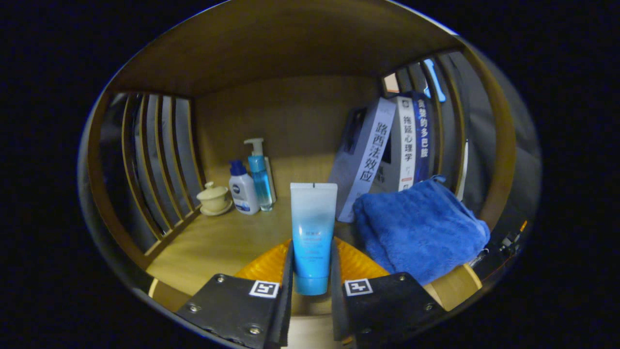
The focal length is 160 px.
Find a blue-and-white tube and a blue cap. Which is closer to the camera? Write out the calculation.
Blue-and-white tube: at (312, 232), depth ≈ 12.1 cm
Blue cap: at (238, 168), depth ≈ 30.3 cm
Depths: 12.1 < 30.3
Answer: blue-and-white tube
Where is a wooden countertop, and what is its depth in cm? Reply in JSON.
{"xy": [218, 242], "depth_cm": 23.2}
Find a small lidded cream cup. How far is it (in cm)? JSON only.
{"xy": [213, 198], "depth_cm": 30.5}
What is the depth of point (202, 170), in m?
0.369
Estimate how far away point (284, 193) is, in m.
0.425
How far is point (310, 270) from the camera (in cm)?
11.4
